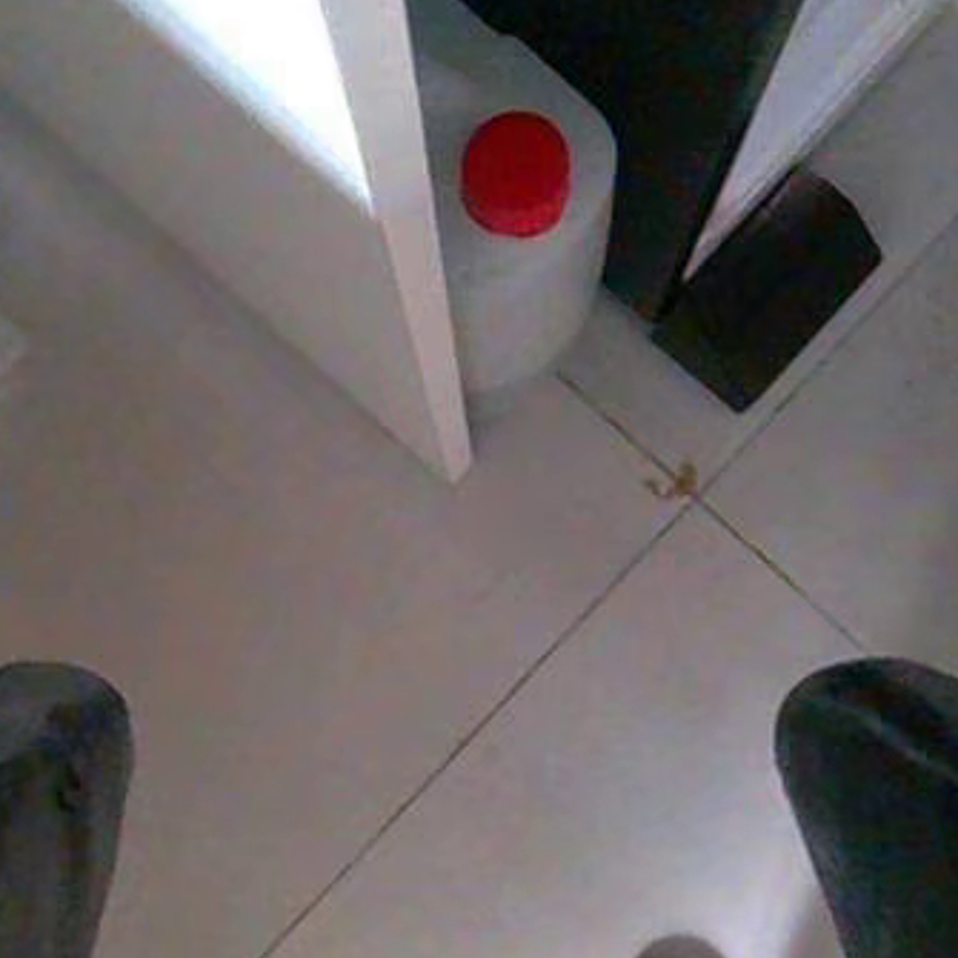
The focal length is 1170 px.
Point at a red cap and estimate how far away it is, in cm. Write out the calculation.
Location: (513, 167)
Endpoints: (514, 112), (514, 235)
Size in pixels = 235 - 112 = 123 px
Real size: about 4.6 cm
Distance = focal length * real size / size in pixels = 1170 * 4.6 / 123 = 43.8 cm
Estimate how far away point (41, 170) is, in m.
0.71
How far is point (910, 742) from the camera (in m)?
0.08
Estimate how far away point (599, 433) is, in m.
0.67
